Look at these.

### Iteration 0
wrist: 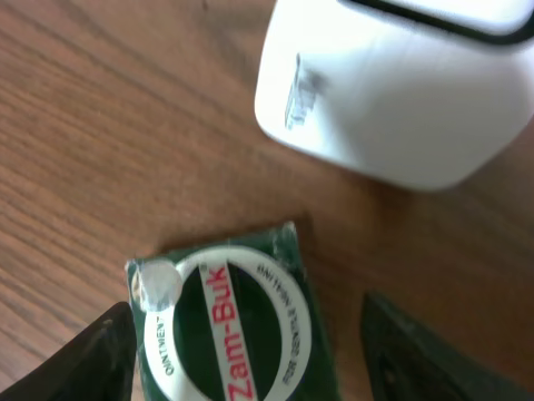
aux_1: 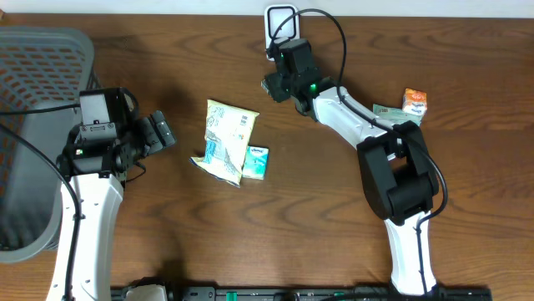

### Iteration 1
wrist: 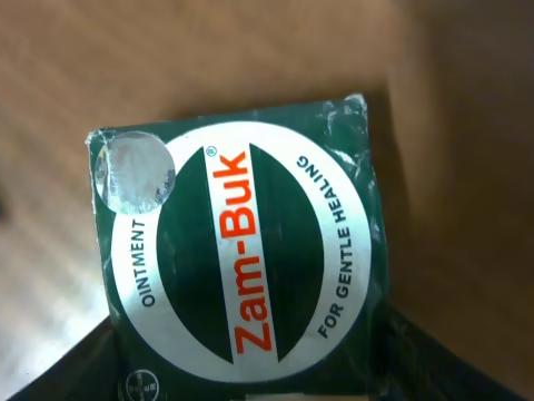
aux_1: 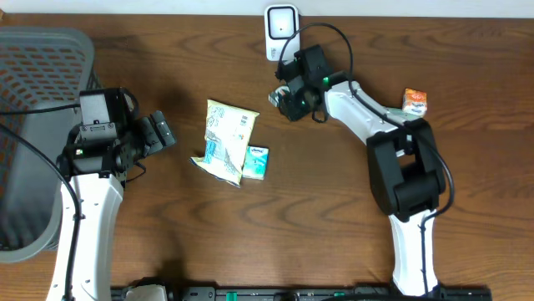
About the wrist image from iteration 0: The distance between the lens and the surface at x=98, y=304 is 14.1 cm.
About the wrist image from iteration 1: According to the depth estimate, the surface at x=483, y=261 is 10.2 cm from the camera.
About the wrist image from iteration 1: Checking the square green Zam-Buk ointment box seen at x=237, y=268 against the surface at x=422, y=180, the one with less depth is the square green Zam-Buk ointment box seen at x=237, y=268.
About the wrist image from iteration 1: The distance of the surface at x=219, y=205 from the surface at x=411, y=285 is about 6.1 cm.
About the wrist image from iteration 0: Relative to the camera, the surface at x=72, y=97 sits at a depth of 16.6 cm.
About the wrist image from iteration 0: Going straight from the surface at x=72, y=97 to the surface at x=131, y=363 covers 13.3 cm.
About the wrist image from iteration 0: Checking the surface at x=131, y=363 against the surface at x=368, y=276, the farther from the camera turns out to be the surface at x=368, y=276.
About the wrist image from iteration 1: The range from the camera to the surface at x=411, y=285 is 10.2 cm.
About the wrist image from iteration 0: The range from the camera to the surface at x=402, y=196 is 16.6 cm.
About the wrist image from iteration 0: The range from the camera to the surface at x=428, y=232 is 16.2 cm.
